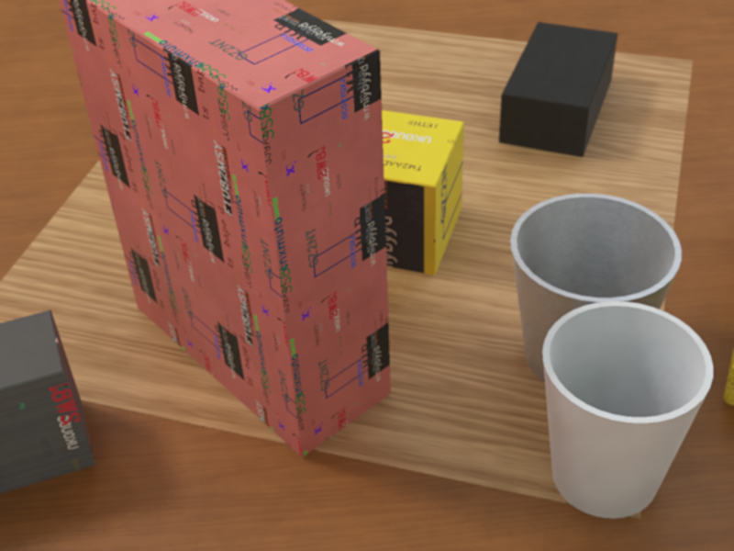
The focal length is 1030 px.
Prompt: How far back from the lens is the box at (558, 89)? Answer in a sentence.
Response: I'd say 0.703 m.

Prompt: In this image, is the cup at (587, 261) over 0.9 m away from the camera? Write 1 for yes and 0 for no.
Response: 0

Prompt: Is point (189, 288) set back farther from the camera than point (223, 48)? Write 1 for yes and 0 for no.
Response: 1

